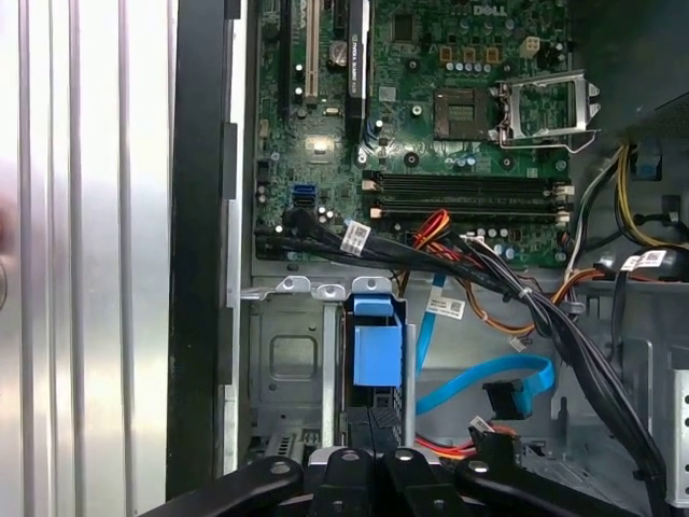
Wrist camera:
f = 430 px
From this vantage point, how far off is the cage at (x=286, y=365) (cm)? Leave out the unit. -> 33.8
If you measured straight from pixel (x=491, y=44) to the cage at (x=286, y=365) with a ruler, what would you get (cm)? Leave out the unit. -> 30.0
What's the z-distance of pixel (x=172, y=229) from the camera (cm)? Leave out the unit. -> 16.9
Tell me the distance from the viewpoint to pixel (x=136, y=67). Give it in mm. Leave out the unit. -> 343
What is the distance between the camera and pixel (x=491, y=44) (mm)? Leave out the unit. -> 334
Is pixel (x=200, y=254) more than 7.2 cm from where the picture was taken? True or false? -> True.
